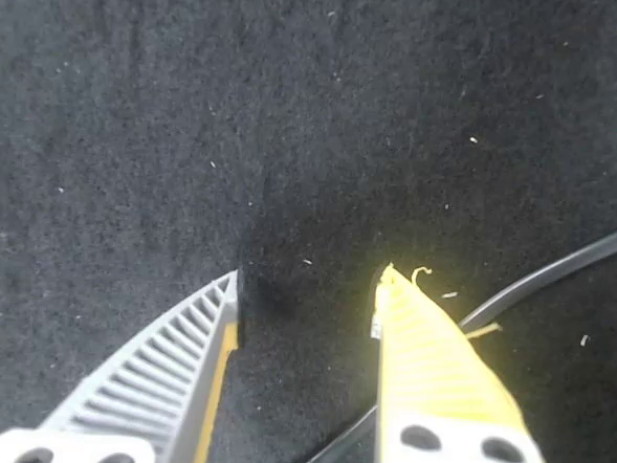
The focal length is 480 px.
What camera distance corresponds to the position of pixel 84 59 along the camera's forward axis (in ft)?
0.388

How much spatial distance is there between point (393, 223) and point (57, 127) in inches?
3.57

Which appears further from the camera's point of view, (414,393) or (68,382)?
(68,382)

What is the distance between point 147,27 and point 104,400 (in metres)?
0.089

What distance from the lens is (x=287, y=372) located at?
0.428ft

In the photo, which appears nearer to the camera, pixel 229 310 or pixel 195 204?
pixel 229 310

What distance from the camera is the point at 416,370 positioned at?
0.092m

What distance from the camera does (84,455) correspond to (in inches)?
2.45

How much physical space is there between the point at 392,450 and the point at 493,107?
3.42 inches

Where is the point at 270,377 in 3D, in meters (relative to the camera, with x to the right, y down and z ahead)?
(-0.010, 0.040, 0.131)

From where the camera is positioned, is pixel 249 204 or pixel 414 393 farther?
pixel 249 204

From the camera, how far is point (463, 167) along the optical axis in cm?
12.3

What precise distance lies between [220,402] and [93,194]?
6.6 cm

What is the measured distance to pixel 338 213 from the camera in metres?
0.125

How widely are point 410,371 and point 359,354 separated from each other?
1.51 inches

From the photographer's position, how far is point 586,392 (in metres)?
0.131

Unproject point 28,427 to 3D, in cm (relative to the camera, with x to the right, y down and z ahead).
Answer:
(-7.8, 5.5, 13.2)

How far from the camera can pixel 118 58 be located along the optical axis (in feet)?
0.388

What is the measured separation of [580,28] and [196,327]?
0.378 feet

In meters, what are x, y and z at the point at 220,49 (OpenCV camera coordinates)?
(-0.022, -0.046, 0.118)

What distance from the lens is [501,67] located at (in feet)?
0.393
